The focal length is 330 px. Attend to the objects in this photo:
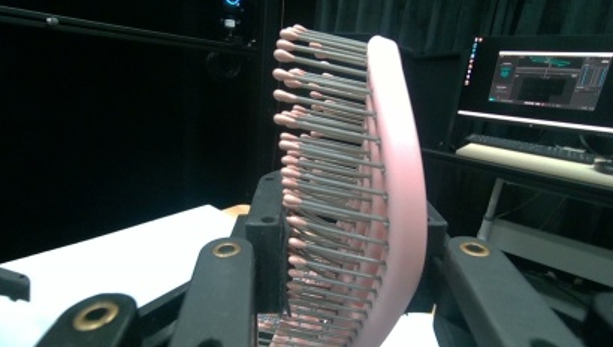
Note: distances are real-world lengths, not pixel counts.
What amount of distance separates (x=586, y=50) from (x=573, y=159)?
0.411 meters

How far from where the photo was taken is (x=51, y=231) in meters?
1.076

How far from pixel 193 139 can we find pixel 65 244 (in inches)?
23.95

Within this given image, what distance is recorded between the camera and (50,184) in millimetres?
1037

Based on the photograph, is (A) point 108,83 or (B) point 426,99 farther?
(B) point 426,99

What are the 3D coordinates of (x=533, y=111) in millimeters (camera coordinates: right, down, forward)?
(930, -255, 1332)

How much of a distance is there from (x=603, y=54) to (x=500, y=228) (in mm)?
776

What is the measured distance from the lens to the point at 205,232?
581 mm

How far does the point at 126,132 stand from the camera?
118.6cm

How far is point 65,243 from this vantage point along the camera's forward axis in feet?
3.673

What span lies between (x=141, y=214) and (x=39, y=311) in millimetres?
1019

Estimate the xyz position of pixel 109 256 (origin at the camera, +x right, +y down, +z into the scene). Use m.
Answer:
(-0.295, 0.125, 0.481)

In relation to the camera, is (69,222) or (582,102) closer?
(69,222)

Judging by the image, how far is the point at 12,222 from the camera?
3.237ft

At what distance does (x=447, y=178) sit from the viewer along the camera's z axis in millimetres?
1708

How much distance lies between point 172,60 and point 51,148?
0.518 metres

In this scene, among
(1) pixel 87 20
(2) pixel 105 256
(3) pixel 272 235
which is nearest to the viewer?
(3) pixel 272 235

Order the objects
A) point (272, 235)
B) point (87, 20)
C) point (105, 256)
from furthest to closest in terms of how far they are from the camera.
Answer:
point (87, 20) > point (105, 256) > point (272, 235)

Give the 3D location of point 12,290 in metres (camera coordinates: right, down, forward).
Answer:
(-0.252, 0.101, 0.274)

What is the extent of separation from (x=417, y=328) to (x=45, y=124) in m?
1.160

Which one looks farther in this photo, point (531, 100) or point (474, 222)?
point (474, 222)

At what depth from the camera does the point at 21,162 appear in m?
0.964

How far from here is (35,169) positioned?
3.267 ft
